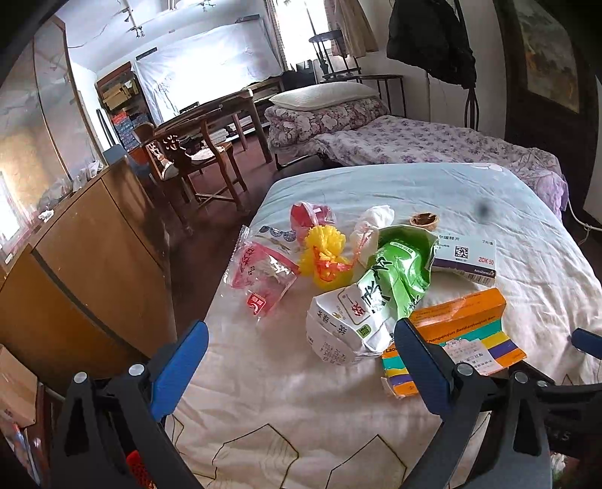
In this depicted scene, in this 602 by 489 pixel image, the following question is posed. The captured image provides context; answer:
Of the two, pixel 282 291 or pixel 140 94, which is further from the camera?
pixel 140 94

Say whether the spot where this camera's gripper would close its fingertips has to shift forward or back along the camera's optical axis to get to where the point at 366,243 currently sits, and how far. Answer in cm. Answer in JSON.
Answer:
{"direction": "forward", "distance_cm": 5.7}

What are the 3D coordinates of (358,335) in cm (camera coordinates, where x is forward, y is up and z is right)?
(12.5, -4.6, 3.2)

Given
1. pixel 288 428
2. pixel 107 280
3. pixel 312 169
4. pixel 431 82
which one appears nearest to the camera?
pixel 288 428

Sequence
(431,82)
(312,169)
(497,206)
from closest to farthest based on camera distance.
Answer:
(497,206) < (431,82) < (312,169)

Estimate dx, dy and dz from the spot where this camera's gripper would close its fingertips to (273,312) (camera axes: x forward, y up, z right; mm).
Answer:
(71, -16, -26)

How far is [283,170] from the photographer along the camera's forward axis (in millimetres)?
1787

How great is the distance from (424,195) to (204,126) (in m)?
1.149

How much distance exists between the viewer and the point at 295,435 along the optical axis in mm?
118

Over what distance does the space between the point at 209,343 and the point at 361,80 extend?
211.0 cm

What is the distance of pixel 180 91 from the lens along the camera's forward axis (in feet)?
7.192

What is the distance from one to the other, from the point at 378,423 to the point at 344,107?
1.528m

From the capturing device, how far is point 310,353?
16.5 centimetres

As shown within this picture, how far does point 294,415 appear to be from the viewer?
0.130 meters

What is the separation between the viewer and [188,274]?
113.1cm

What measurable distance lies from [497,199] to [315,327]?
1.014ft

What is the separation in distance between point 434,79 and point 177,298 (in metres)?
2.023

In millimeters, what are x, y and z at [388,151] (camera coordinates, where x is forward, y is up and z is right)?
(801, 410, 339)

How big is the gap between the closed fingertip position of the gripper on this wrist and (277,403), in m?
0.073

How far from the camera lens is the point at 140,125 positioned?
0.857 metres

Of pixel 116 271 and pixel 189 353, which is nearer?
pixel 189 353

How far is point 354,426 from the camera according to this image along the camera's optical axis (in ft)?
0.379

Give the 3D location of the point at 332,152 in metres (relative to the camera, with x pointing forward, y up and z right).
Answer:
(1.043, 0.499, 0.145)

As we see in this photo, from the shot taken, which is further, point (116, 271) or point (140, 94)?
point (140, 94)

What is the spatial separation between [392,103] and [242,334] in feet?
6.645

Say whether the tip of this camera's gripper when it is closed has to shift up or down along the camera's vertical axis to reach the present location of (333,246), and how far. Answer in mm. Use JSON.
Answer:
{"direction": "up", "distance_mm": 42}

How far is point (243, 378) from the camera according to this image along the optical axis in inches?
6.27
